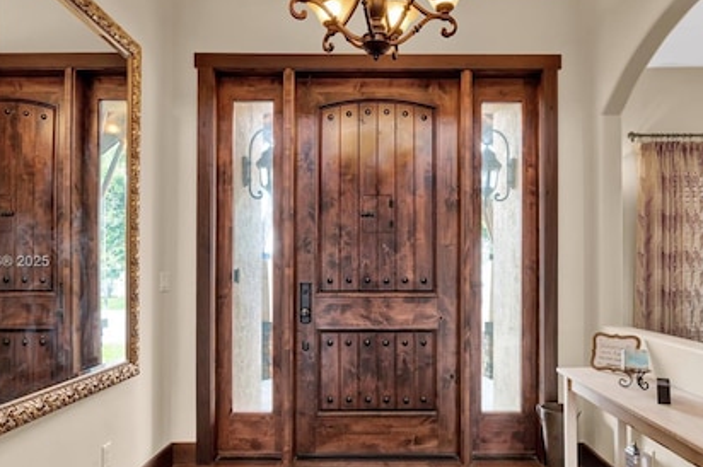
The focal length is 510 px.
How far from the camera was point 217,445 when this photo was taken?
3233 mm

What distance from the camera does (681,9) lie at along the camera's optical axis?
2.35 meters

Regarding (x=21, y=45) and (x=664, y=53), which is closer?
(x=21, y=45)

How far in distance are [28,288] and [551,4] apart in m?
3.27

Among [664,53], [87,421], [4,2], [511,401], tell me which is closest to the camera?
[4,2]

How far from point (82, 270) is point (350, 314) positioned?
1.56 meters

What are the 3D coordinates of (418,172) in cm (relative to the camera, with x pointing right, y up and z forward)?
(44, 38, 328)

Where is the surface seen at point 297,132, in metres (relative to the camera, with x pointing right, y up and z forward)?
(-0.34, 0.64, 3.33)

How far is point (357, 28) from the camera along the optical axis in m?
3.33

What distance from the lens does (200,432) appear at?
3.15 metres

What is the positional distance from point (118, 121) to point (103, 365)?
1.20 metres

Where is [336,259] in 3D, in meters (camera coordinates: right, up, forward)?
(-0.09, -0.18, 3.27)

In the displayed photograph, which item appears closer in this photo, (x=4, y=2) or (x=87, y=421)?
(x=4, y=2)

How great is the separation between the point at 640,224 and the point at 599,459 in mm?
1903

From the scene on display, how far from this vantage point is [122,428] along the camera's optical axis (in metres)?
2.61

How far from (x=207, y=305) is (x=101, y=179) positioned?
1084 mm

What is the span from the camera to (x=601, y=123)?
10.0 ft

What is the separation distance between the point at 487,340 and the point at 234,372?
1.66m

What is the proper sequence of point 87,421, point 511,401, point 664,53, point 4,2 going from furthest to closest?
point 664,53 > point 511,401 > point 87,421 > point 4,2

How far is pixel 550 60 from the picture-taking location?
3239 millimetres

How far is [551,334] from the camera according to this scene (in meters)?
3.11

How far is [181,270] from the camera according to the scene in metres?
3.25
